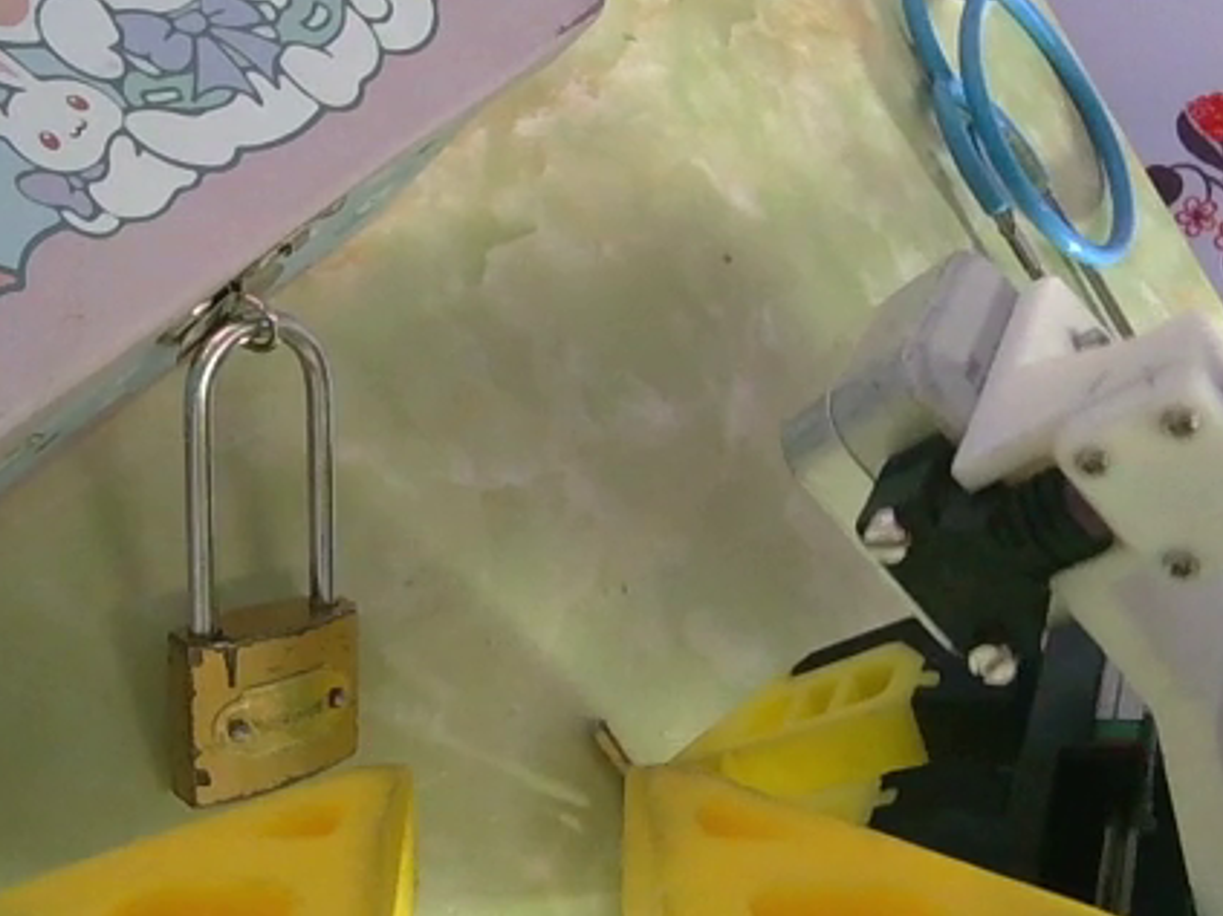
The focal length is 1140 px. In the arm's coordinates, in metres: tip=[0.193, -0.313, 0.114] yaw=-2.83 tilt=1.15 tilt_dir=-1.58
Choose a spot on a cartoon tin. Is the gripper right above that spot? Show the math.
Cartoon tin: pixel (18, 137)
Spot straight below the gripper: (121, 879)
Gap right in the picture ~ -0.049 m
Gap up in the picture ~ 0.061 m
Picture right, in the arm's axes = (cos(yaw), sin(yaw)) = (cos(-2.83), sin(-2.83)) = (-0.952, -0.307)
Picture up, in the arm's axes = (-sin(yaw), cos(yaw)) = (0.307, -0.952)
Move = gap right * picture right + gap up * picture up = -0.049 * (-0.952, -0.307) + 0.061 * (0.307, -0.952) = (0.065, -0.043) m
Goal = tip + move = (0.193, -0.313) + (0.065, -0.043) = (0.258, -0.356) m
Distance to move = sqrt(0.065**2 + (-0.043)**2) = 0.078 m
Lined up (within 0.02 m)? 0.078 >= 0.02, so no
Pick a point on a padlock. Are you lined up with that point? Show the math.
Padlock: pixel (267, 700)
Spot straight below the gripper: (121, 879)
Gap right in the picture ~ 0.011 m
Gap up in the picture ~ 0.025 m
Picture right, in the arm's axes = (cos(yaw), sin(yaw)) = (cos(-2.83), sin(-2.83)) = (-0.952, -0.307)
Picture up, in the arm's axes = (-sin(yaw), cos(yaw)) = (0.307, -0.952)
Move = gap right * picture right + gap up * picture up = 0.011 * (-0.952, -0.307) + 0.025 * (0.307, -0.952) = (-0.003, -0.027) m
Goal = tip + move = (0.193, -0.313) + (-0.003, -0.027) = (0.190, -0.340) m
Distance to move = sqrt((-0.003)**2 + (-0.027)**2) = 0.027 m
Lined up (within 0.02 m)? 0.027 >= 0.02, so no
